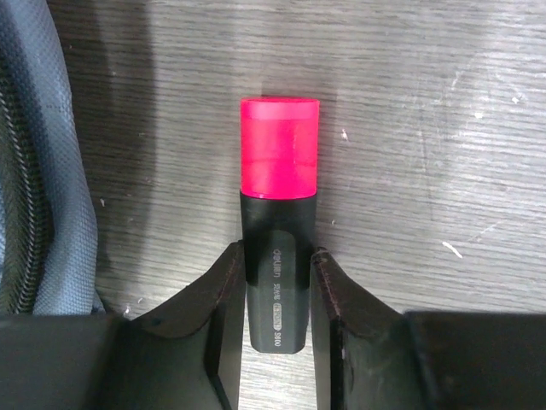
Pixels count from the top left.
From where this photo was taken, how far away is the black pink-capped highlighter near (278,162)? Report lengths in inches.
4.7
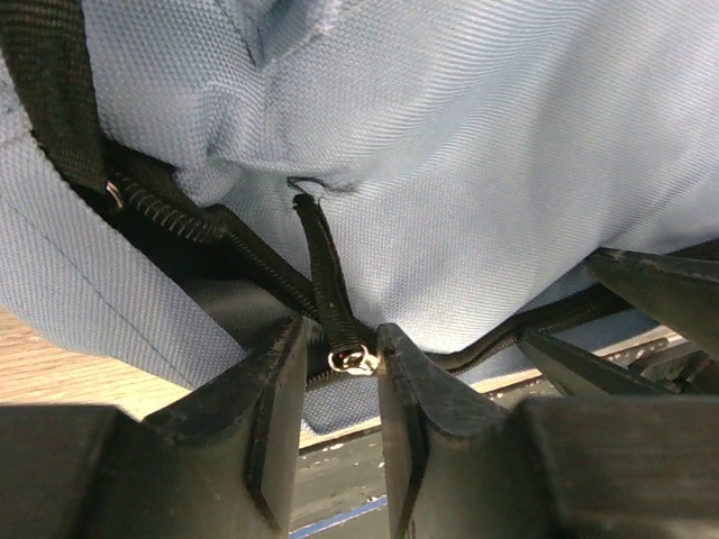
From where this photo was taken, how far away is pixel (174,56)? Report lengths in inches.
3.6
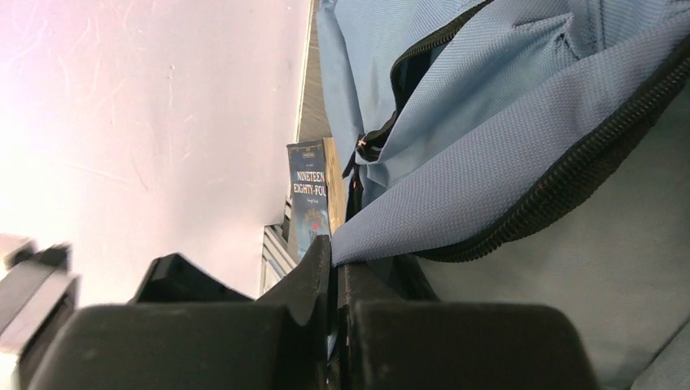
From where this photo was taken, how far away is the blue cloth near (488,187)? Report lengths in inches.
4.4
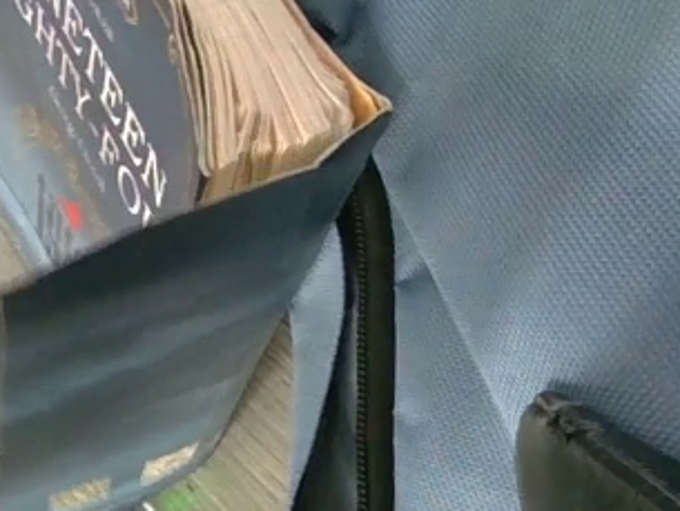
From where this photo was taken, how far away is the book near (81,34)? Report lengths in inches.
8.8
